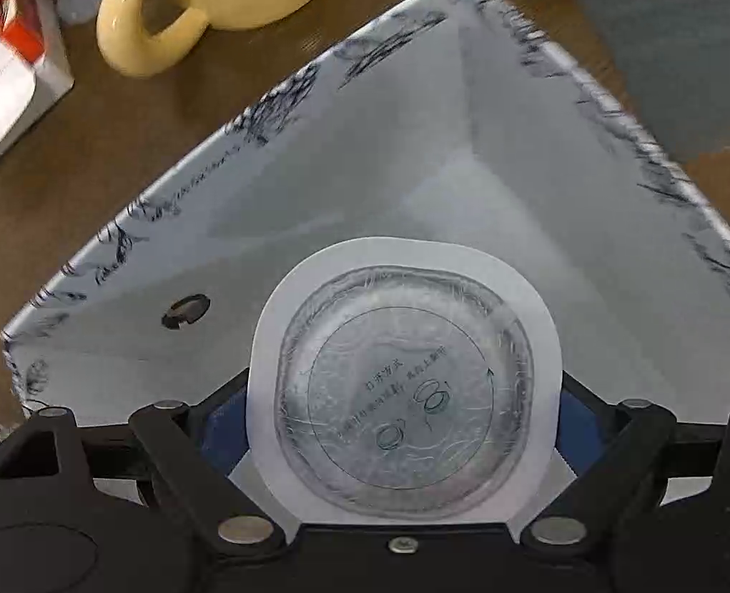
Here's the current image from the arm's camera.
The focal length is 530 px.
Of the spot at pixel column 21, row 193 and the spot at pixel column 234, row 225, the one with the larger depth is the spot at pixel column 21, row 193.
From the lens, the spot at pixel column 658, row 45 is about 20 centimetres away.
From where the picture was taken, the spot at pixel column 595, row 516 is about 6 centimetres away.
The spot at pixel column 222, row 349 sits 20 centimetres from the camera.
